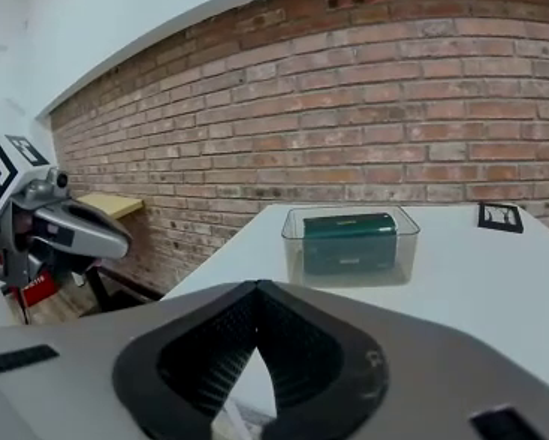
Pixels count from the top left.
how far away is point (284, 241) from the camera in this shot
I need it in centimeters.
About 36.9 centimeters from the camera.
container visible?
Yes.
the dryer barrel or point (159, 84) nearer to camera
I can't find the dryer barrel in this picture.
